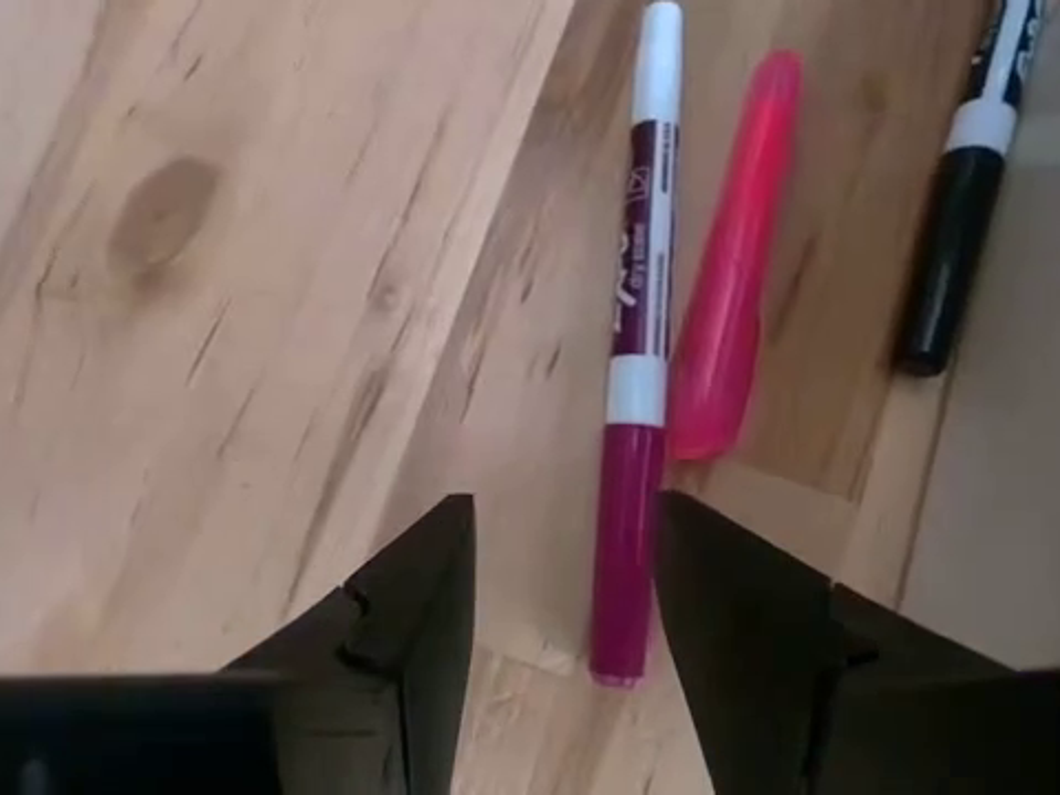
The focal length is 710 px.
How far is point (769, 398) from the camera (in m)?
0.142
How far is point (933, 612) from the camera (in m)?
0.131
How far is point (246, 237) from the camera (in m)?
0.148
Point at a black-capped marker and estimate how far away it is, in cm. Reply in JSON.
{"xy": [959, 179], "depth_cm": 14.2}
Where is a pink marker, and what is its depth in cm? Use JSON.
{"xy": [732, 252], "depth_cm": 13.8}
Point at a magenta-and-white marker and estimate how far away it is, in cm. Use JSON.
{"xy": [626, 378], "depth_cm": 13.3}
